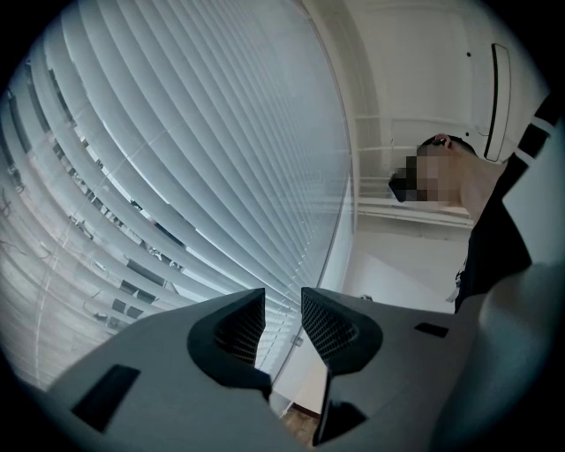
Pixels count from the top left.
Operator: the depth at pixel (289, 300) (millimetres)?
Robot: 323
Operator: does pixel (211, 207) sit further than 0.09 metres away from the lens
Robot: yes
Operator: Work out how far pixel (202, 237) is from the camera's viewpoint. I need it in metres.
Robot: 0.144
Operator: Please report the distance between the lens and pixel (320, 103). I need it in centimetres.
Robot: 37.8
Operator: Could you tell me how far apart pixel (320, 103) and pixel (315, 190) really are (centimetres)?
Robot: 34.2
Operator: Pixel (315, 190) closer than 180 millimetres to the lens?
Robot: no
